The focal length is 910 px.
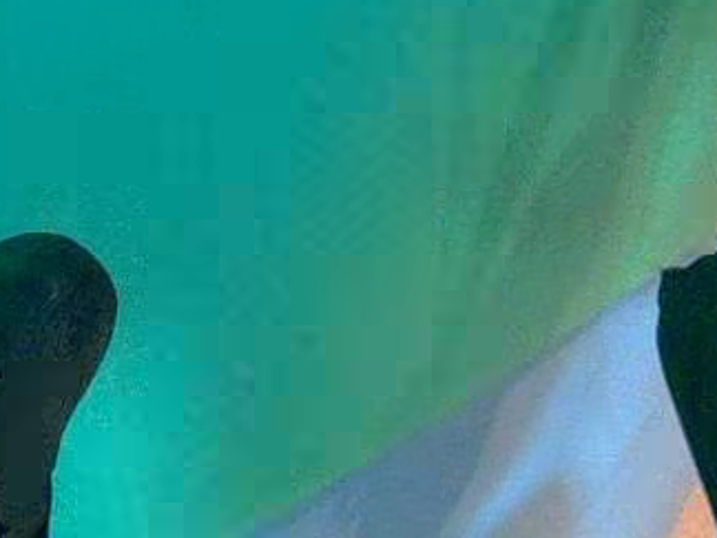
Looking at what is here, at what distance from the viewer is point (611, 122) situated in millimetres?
323

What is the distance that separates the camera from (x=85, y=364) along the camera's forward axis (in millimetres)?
96

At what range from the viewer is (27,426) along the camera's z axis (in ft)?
0.255

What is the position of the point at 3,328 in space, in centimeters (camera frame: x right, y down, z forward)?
(-3.0, 0.5, 7.6)

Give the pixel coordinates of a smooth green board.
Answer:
(133, 21)

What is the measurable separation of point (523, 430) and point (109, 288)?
37.1 centimetres

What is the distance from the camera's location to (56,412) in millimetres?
86

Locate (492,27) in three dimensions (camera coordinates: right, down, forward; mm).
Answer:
(37, -67, 250)

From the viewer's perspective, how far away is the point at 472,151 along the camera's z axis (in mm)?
276

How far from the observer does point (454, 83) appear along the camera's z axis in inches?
9.94

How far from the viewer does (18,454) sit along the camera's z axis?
0.076m

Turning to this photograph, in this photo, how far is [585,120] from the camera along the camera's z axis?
310 millimetres
